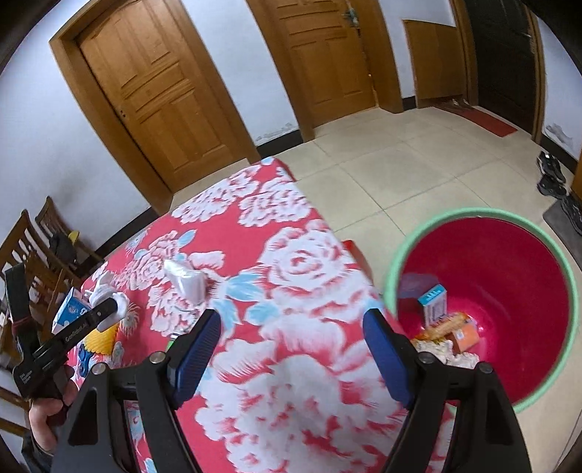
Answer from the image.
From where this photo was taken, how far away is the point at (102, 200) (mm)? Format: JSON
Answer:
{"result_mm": 1441}
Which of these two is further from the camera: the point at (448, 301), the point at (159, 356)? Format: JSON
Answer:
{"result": "point at (448, 301)"}
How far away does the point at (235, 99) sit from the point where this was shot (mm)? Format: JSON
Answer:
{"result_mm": 1328}
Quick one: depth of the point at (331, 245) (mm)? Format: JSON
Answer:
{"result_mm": 221}
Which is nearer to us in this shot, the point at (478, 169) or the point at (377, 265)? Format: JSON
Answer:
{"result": "point at (377, 265)"}
